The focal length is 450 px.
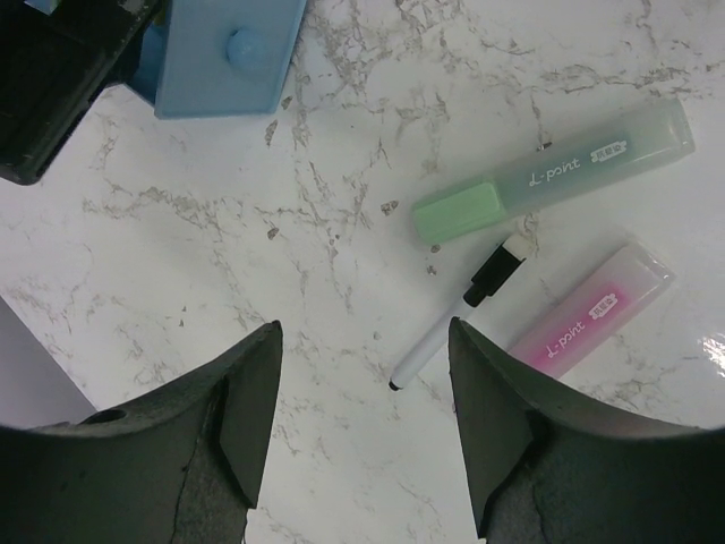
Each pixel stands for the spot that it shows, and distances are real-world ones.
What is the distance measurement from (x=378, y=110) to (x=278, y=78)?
0.064 meters

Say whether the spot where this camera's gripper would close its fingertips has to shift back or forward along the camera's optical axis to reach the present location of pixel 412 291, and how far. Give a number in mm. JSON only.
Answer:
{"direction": "forward", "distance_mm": 94}

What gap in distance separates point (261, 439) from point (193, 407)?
0.047m

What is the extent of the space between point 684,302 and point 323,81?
8.11 inches

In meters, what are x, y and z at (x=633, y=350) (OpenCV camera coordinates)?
(0.117, 0.034, 0.195)

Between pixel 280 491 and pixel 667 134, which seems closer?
pixel 667 134

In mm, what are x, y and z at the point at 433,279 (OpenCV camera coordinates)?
(34, 3, 236)

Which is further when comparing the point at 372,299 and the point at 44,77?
the point at 372,299

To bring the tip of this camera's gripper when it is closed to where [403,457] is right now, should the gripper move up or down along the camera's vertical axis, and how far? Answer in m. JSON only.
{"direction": "down", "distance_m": 0.092}

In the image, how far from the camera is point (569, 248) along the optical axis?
20.0cm

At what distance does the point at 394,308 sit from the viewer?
251 millimetres

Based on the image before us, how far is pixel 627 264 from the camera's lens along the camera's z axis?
183 millimetres

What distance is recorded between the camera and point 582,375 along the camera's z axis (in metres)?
0.208

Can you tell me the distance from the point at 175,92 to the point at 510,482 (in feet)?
0.689

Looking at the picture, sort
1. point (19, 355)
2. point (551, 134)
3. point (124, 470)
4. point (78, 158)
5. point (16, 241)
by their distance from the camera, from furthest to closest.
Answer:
point (19, 355) → point (16, 241) → point (78, 158) → point (551, 134) → point (124, 470)

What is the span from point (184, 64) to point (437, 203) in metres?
0.132

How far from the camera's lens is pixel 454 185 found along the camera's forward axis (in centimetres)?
22.0

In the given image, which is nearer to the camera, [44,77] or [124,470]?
[124,470]

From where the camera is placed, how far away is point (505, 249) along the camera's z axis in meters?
0.203

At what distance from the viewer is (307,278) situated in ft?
0.910

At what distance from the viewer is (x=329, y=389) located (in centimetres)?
28.6

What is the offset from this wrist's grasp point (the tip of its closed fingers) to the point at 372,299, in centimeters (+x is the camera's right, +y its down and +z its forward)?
(0.3, -0.4, 10.8)

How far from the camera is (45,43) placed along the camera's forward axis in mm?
135

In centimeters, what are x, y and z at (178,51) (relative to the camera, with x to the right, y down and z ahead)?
(-8.4, -9.8, 19.5)

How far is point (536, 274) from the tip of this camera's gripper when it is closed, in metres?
0.102

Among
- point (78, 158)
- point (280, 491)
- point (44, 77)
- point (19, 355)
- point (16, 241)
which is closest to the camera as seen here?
point (44, 77)

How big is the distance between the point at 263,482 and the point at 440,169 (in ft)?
0.874
